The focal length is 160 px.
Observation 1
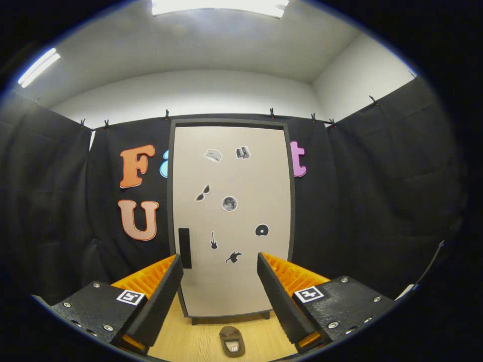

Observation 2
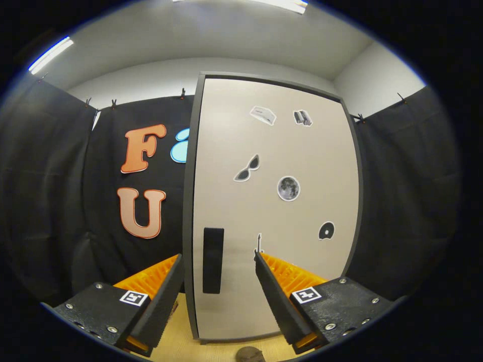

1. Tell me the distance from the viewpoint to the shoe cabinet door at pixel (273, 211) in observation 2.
Around 25.7cm
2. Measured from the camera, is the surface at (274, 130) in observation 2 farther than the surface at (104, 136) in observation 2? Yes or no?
No
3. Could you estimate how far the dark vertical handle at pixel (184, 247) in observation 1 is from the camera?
Around 37.4cm
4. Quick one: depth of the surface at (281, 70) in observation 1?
Around 152.9cm
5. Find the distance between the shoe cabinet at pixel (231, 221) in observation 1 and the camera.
Around 42.3cm
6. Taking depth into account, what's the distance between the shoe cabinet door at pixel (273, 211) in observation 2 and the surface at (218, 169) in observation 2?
Around 11.5cm
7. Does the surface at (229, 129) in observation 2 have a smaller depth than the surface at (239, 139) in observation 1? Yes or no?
Yes
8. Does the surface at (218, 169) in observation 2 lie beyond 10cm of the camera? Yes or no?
Yes
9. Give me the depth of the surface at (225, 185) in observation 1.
Around 43.4cm
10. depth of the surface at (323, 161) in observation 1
Around 114.0cm
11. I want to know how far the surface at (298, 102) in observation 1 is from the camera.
Around 154.6cm
